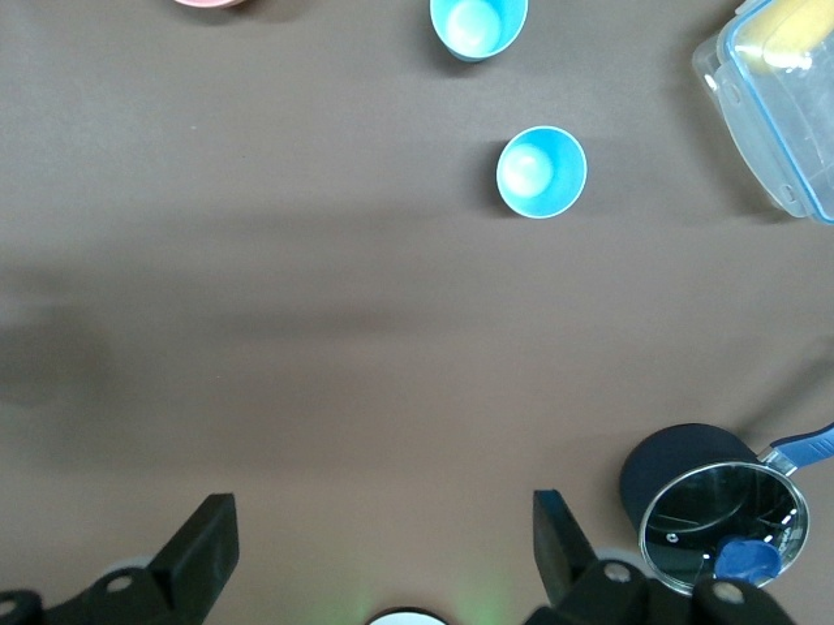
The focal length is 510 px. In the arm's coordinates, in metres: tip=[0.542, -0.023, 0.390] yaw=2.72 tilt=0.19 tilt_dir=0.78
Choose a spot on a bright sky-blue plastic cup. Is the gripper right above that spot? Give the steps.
Bright sky-blue plastic cup: pixel (542, 166)
Where the gripper would land: (432, 263)
Gap right in the image ≈ 0.109 m
Gap up in the image ≈ 0.101 m
Image right, in the arm's axes = (cos(yaw), sin(yaw)) = (cos(2.72), sin(2.72)) = (-0.912, 0.409)
Image up, in the arm's axes = (-sin(yaw), cos(yaw)) = (-0.409, -0.912)
Move = gap right × image right + gap up × image up = 0.109 × (-0.912, 0.409) + 0.101 × (-0.409, -0.912) = (-0.141, -0.048) m
New position = tip + move = (0.542, -0.023) + (-0.141, -0.048) = (0.401, -0.071) m
Length of the move = √((-0.141)² + (-0.048)²) = 0.149 m
Lined up (within 0.02 m)? 0.149 ≥ 0.02, so no
